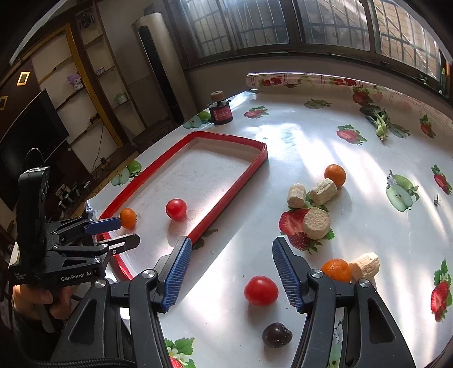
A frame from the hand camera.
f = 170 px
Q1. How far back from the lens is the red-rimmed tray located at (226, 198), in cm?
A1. Approximately 24.0 cm.

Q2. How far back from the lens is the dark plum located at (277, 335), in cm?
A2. Approximately 11.6 cm.

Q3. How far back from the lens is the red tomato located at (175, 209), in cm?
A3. Approximately 24.5 cm.

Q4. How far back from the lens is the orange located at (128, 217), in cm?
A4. Approximately 25.6 cm.

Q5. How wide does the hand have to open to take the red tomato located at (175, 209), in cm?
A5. Approximately 3.3 cm.

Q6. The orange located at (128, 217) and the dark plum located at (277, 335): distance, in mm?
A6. Approximately 271 mm.

